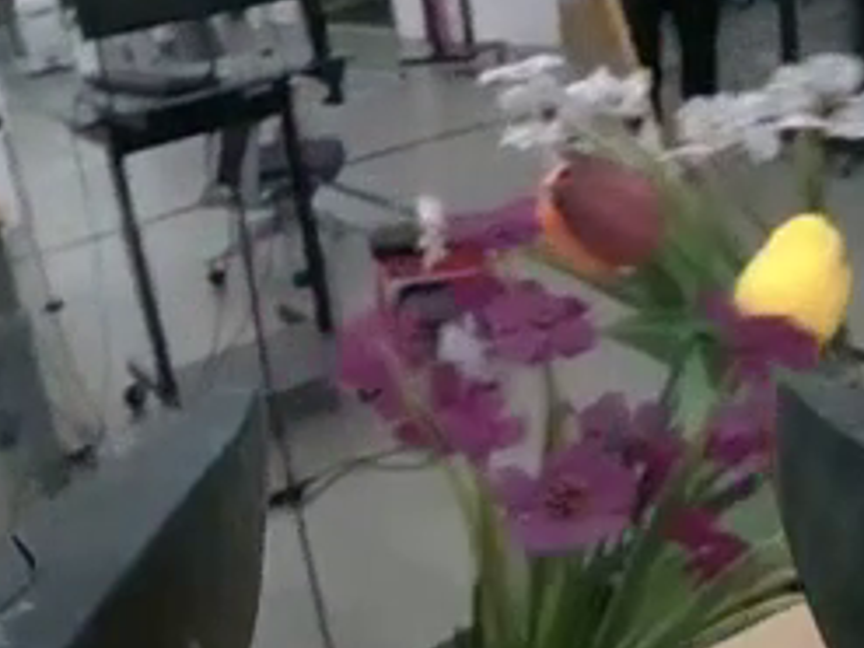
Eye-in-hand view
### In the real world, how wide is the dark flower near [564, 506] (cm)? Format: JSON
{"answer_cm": 3.6}

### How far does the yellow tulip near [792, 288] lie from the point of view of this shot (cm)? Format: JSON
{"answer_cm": 39.2}

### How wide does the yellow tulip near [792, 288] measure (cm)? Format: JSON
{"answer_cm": 3.4}

